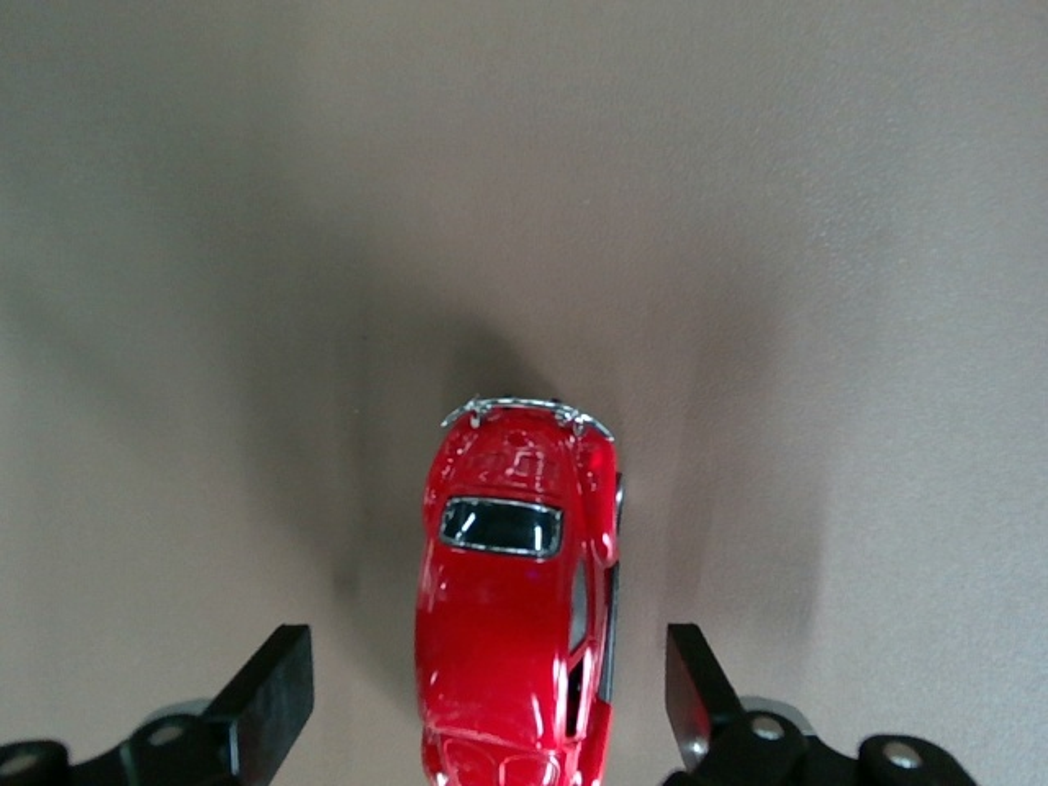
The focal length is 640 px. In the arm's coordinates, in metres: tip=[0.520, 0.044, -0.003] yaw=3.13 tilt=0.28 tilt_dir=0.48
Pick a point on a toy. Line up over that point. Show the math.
Toy: at (511, 608)
Where the gripper would land: (489, 640)
Gap right in the image ≈ 0.015 m
Gap up in the image ≈ 0.028 m
Image right, in the arm's axes = (cos(yaw), sin(yaw)) = (cos(3.13), sin(3.13)) = (-1.000, 0.012)
Image up, in the arm's axes = (-sin(yaw), cos(yaw)) = (-0.012, -1.000)
Move = gap right × image right + gap up × image up = 0.015 × (-1.000, 0.012) + 0.028 × (-0.012, -1.000) = (-0.015, -0.028) m
Target = tip + move = (0.520, 0.044) + (-0.015, -0.028) = (0.505, 0.016) m
Distance to move = √((-0.015)² + (-0.028)²) = 0.032 m
Lined up before the move (within 0.02 m)? 0.032 ≥ 0.02, so no
